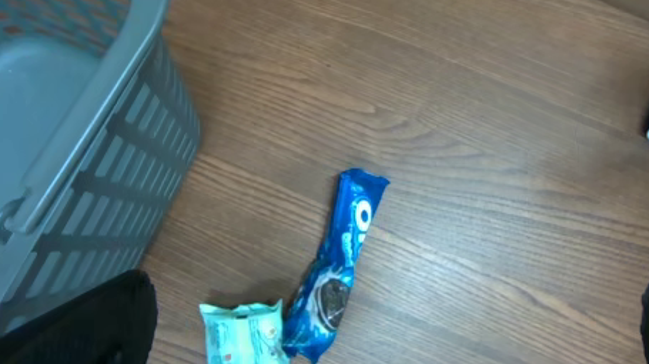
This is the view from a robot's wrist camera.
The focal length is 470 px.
(1) How far must the jaws travel forward to reach the level of the blue packet located at 315,311? A rough figure will do.
Solution: 24 centimetres
(2) What is the depth gap between the gripper fingertips and the grey plastic basket located at 69,130, along the approach direction only? A rough figure will do.
Solution: 12 centimetres
(3) Check whether the teal packet located at 243,330 sits less than 20 centimetres away from the jaw tips. Reply YES or NO.
Solution: NO
(4) To aim at the blue packet located at 315,311, must I shift up or down in what my camera sees?
Solution: down
